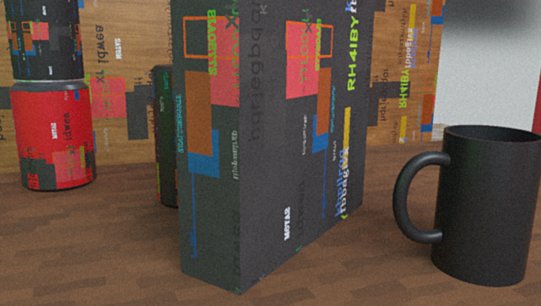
the mug at <478, 202> depth value = 0.28 m
Euclidean the can at <53, 136>–the mug at <478, 202> = 0.40 m
camera-to-can at <53, 136> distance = 0.45 m
the spot at pixel <481, 245> distance to camera = 0.28 m
the spot at pixel <161, 92> ↔ the spot at pixel <481, 245> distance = 0.29 m
measured depth of the spot at pixel <411, 235> = 0.30 m
distance camera to the spot at pixel <228, 260> = 0.28 m
